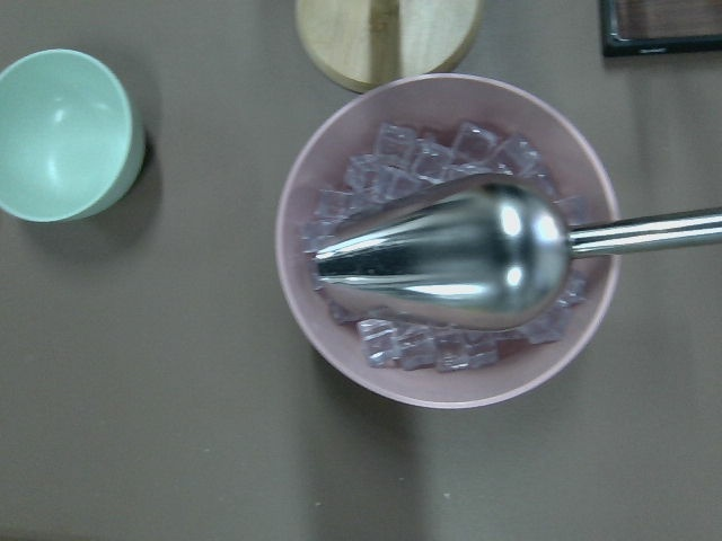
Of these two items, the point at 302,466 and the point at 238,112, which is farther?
the point at 238,112

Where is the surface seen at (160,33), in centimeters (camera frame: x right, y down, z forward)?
(-17.5, -20.5, 45.2)

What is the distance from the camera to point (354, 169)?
359 millimetres

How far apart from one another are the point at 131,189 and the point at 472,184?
296 millimetres

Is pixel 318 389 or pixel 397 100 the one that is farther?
pixel 318 389

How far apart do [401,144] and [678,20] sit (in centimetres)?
23.2

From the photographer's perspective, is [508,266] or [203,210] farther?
[203,210]

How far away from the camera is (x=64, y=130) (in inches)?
17.41

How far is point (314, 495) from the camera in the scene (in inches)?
15.72

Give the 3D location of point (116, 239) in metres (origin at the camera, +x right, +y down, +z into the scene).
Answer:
(-0.208, -0.025, 0.441)

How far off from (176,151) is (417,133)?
21.1cm

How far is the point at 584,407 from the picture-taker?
378 mm

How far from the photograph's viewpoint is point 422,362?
0.35 meters

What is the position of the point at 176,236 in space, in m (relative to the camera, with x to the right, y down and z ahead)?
(-0.154, -0.027, 0.434)

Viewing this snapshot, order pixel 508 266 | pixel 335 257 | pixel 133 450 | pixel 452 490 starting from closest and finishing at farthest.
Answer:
1. pixel 508 266
2. pixel 335 257
3. pixel 452 490
4. pixel 133 450

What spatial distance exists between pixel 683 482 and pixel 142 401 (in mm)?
411

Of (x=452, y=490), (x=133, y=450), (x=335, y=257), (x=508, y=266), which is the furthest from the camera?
(x=133, y=450)

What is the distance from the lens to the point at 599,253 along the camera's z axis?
281mm

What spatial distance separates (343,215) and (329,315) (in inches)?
2.65

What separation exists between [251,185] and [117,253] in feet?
0.42

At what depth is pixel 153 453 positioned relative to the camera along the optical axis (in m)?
0.42

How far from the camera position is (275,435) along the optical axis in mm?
407

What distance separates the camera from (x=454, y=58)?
409mm
